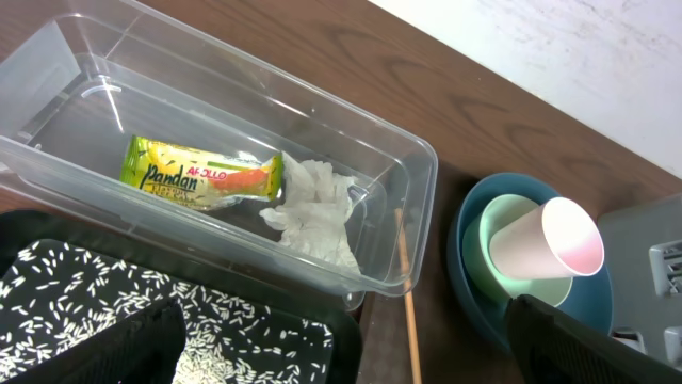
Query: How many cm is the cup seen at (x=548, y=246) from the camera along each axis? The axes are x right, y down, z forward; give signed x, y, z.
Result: (18.2, 4.8, 30.6)
